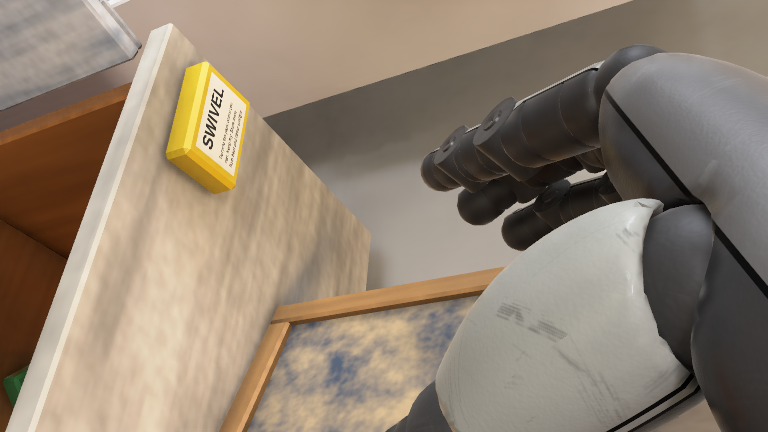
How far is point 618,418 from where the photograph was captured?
7.7 cm

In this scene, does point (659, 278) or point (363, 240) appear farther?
point (363, 240)

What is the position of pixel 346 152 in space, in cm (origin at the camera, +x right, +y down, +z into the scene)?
(-4.4, -7.5, 82.8)

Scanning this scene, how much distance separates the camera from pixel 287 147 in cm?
56.6

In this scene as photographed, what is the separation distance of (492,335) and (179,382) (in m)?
0.36

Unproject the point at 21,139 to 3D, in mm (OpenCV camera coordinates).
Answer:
(-282, -60, 545)

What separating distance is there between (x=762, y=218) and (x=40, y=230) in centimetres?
69.6

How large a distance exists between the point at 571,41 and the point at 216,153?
1.507 feet

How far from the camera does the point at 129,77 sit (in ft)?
2.17

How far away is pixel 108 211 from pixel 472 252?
37.1 cm

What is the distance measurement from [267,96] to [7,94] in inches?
9.16

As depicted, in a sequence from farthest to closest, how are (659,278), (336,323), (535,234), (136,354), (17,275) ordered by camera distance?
(17,275)
(336,323)
(136,354)
(535,234)
(659,278)

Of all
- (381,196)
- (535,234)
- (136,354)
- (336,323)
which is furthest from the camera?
(381,196)

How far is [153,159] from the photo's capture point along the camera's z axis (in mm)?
424

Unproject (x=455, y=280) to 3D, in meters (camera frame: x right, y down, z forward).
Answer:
(0.045, 0.041, 0.444)

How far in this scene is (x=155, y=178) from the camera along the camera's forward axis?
42.2cm

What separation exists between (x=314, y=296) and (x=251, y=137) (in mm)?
135

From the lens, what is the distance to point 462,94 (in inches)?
31.03

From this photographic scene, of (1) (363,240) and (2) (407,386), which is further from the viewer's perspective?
(1) (363,240)

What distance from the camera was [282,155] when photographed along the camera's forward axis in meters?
0.56

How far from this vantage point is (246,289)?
480mm

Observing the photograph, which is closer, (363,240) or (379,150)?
(363,240)

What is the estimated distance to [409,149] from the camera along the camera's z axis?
78.2 centimetres
